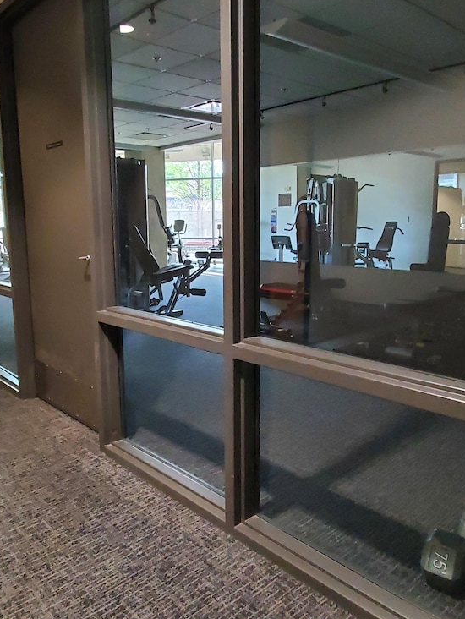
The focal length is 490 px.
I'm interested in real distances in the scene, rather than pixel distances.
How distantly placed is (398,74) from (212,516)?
6342 millimetres

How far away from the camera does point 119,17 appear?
2948 millimetres

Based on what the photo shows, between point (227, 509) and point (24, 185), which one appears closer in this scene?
point (227, 509)

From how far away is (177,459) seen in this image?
109 inches

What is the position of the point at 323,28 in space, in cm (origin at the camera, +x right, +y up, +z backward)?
(96, 298, -521)

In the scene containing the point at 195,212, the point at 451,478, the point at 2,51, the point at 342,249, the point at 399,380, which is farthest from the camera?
the point at 342,249

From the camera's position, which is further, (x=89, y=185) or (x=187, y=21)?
(x=187, y=21)

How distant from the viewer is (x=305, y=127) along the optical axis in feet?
25.5

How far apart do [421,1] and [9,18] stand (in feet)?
12.0

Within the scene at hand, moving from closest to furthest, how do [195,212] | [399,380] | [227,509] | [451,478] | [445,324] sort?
[399,380] → [227,509] → [451,478] → [195,212] → [445,324]

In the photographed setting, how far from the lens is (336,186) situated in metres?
6.82

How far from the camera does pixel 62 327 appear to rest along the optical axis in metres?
3.40

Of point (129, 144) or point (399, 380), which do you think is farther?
point (129, 144)

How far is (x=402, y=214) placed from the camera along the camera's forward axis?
7150 millimetres

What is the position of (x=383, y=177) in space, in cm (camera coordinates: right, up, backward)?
(222, 195, -727)

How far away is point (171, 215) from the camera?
195 inches

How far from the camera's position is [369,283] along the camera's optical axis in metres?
6.89

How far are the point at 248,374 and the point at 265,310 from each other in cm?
28

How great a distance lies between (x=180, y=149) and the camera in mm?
5984

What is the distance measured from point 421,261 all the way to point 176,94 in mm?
4263

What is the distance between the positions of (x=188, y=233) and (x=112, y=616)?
140 inches

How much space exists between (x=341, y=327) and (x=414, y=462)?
3105 mm

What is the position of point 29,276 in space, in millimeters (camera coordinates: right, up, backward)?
(-1549, 254, -3663)
